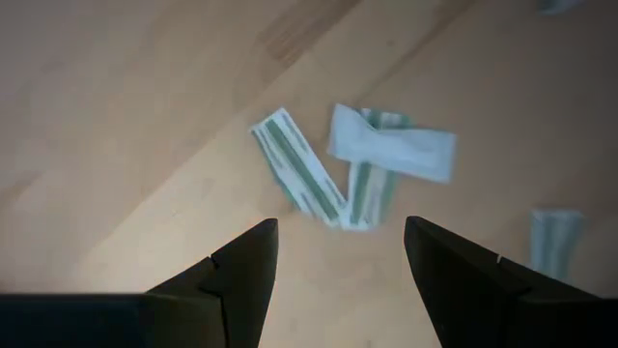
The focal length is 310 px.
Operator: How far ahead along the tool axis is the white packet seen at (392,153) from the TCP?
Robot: approx. 10.2 centimeters
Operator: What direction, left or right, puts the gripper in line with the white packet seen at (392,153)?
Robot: right
